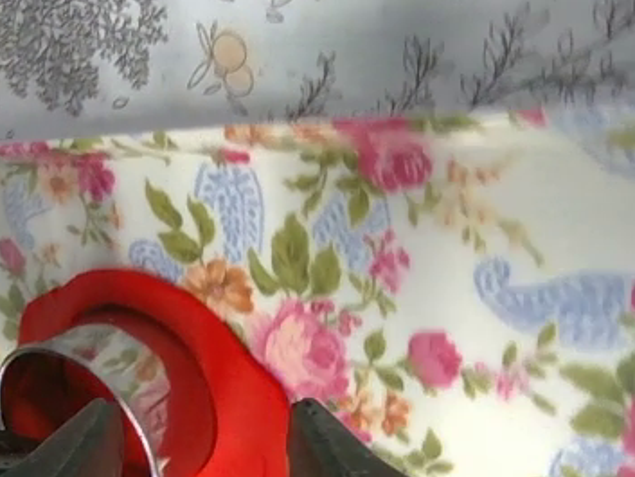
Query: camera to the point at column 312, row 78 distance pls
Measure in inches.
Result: 7.7 inches.
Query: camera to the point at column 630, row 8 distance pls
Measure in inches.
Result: 6.5 inches.
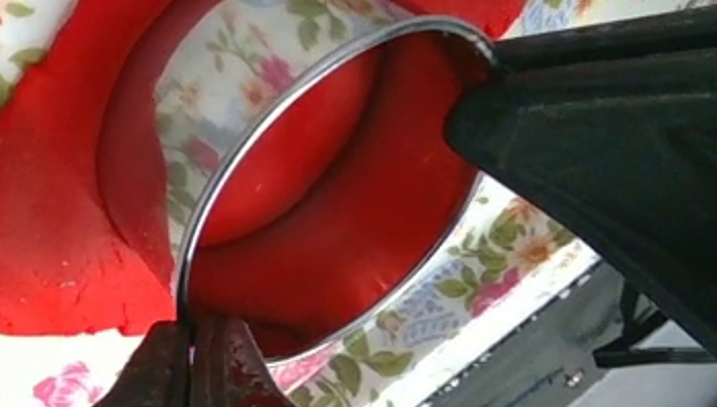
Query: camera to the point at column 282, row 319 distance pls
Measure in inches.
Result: 6.5 inches.
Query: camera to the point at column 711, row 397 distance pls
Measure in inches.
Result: 26.9 inches.
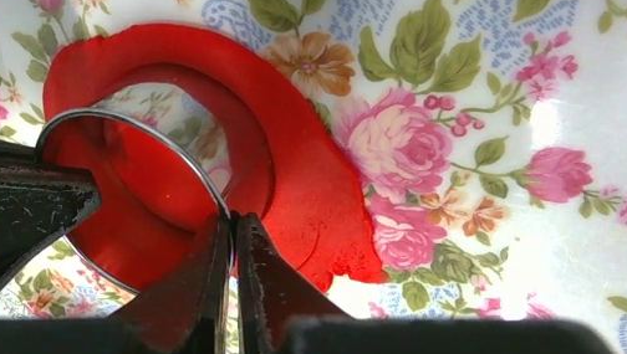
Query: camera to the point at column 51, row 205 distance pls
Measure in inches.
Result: 5.9 inches.
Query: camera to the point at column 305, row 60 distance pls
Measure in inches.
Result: 5.7 inches.
